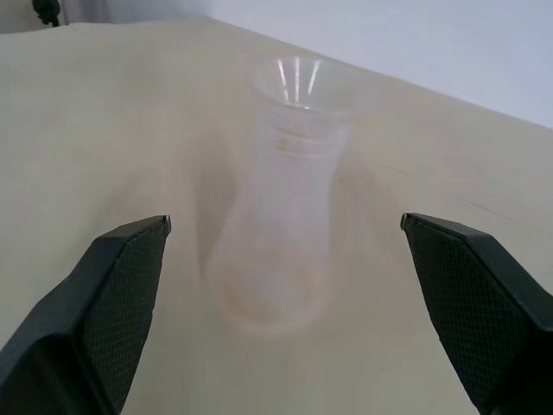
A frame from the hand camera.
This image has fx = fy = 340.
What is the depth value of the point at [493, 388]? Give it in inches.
2.5 inches

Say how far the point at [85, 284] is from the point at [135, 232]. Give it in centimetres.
1.9 centimetres

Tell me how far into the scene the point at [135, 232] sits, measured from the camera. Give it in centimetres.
7.9 centimetres

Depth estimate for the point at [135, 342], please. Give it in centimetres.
7.4 centimetres

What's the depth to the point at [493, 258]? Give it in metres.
0.069 metres

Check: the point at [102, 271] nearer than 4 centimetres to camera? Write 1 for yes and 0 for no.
0

